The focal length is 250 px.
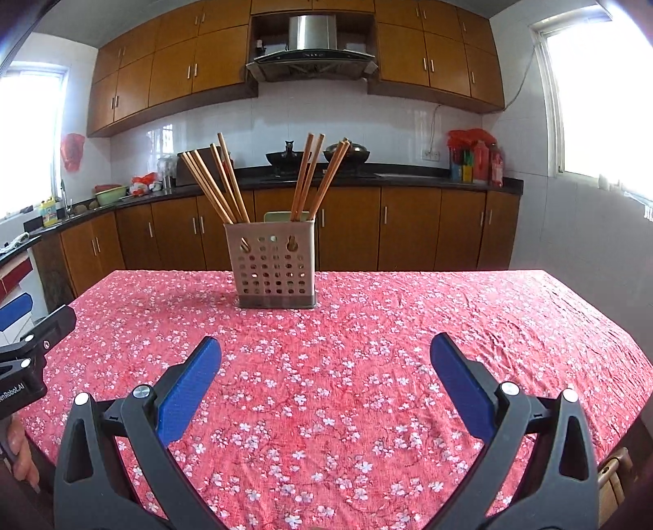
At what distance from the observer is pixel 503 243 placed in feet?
5.26

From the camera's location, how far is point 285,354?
29.7 cm

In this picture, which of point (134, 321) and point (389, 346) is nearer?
point (389, 346)

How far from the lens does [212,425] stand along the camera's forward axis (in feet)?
0.62

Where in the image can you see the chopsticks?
(227, 181)

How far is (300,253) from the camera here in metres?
0.36

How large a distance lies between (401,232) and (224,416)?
4.953 feet

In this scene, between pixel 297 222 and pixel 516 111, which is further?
pixel 516 111

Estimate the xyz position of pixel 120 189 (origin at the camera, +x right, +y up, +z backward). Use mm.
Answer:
(-1831, 673, -1609)

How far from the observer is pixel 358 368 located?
0.27 meters

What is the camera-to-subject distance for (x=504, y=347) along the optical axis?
0.28 meters

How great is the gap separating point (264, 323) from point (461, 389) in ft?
1.05

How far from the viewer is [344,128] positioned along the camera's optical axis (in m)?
1.79

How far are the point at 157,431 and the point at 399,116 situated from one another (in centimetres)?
223.3

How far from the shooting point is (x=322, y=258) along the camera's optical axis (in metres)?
1.59

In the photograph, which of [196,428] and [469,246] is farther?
[469,246]

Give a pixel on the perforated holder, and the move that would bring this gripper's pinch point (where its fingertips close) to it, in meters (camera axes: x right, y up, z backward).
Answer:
[276,265], offset (-0.075, 0.035, -0.245)

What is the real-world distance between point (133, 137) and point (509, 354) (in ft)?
9.38

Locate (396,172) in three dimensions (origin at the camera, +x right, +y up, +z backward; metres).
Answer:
(0.581, 0.761, -1.925)
